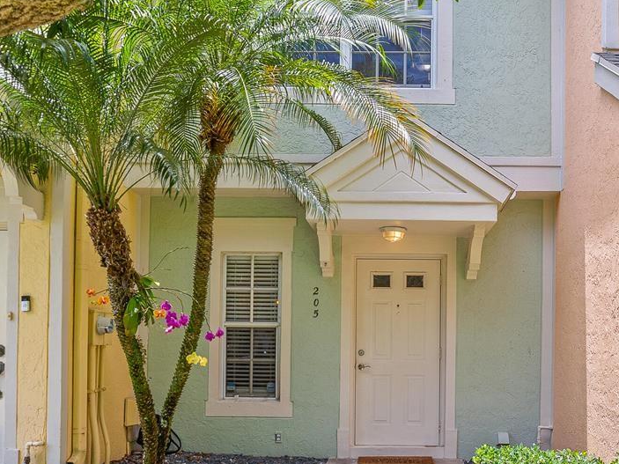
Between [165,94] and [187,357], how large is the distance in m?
2.25

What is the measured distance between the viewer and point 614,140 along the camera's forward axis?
5.19 metres

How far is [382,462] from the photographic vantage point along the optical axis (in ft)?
21.7

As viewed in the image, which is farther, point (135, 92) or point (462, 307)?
point (462, 307)

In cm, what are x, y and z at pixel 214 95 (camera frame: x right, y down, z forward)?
(-77, -112, 545)

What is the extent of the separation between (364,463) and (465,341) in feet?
5.71

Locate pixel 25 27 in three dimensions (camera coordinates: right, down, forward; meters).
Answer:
(-0.93, -0.66, 2.21)

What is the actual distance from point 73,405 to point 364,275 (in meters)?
3.31

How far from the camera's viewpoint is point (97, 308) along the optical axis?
6392 mm

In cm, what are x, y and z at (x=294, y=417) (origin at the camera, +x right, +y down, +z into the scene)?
(-15, 210, 698)

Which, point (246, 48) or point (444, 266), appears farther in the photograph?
point (444, 266)

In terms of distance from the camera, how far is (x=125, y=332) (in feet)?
18.0

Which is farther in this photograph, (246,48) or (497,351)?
(497,351)

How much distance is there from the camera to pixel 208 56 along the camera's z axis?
526 centimetres

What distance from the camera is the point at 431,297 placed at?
7.14m

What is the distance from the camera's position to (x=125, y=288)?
218 inches

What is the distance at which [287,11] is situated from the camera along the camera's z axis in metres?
5.49

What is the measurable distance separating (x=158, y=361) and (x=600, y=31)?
18.6 feet

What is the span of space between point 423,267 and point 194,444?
3.27 meters

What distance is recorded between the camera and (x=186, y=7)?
16.8ft

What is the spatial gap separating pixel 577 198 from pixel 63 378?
206 inches
